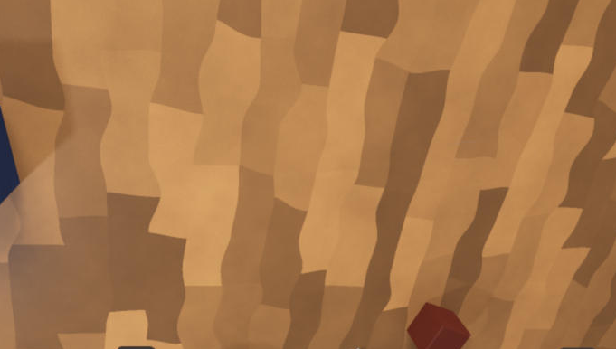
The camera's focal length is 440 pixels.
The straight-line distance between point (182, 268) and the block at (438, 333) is 19.2 cm.
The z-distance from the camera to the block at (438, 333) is 32.4 cm.
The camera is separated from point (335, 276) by 32.0 cm.
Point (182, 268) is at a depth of 29.2 cm.
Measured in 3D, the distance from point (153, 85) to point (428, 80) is 16.4 cm.
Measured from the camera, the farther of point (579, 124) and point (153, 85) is point (579, 124).
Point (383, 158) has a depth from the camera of 29.2 cm.
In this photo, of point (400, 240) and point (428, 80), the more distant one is point (400, 240).
